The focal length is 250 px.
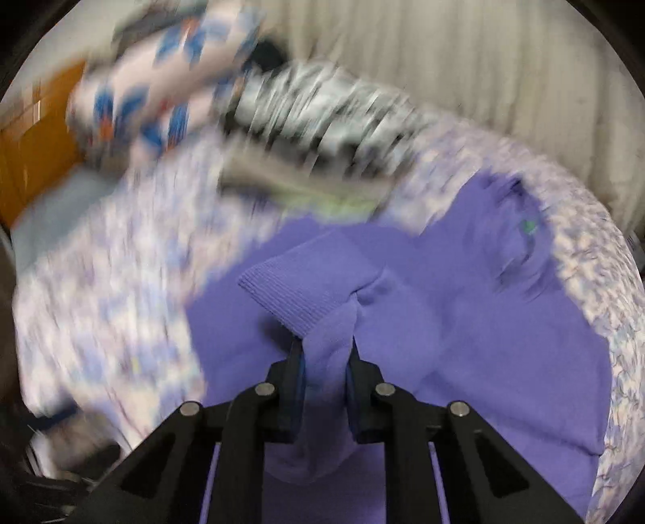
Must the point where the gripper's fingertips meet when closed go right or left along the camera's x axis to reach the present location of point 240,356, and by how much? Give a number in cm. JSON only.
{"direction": "left", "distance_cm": 6.8}

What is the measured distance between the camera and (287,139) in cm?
30.1

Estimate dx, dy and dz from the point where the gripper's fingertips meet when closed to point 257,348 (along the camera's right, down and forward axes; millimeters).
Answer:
(-54, 21, 61)

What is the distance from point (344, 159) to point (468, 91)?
1.067m

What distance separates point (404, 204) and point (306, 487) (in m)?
0.388

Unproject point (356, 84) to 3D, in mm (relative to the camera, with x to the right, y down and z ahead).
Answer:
(67, -389, 383)

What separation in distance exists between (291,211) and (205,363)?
0.249 meters

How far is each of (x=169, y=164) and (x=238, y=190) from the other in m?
0.268

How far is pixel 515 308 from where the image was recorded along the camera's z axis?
0.233m

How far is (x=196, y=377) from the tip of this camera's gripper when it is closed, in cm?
14.9

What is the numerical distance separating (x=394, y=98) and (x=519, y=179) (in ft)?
0.949

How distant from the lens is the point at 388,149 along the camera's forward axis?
267 mm

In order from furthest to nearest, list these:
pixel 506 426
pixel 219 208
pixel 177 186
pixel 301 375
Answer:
pixel 177 186 > pixel 219 208 > pixel 506 426 > pixel 301 375

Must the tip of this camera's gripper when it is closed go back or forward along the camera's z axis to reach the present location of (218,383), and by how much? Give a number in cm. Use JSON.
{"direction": "forward", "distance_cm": 4.5}

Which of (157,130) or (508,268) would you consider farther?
(157,130)

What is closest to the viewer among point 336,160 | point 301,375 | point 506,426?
point 301,375

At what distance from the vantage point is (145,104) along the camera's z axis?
354 mm

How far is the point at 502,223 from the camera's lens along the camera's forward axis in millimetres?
308

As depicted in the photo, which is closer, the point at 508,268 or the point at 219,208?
the point at 508,268

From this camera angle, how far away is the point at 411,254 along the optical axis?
28.3 centimetres

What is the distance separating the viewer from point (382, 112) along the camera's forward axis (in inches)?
12.20

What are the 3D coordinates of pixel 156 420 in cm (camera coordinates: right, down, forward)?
(-15.3, 13.1, 15.9)

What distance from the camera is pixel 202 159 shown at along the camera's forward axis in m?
0.465

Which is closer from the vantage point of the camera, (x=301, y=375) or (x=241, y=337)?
(x=301, y=375)

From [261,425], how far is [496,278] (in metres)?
0.325

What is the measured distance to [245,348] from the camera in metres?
0.189

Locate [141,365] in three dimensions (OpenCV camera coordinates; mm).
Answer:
(-187, 91, 191)
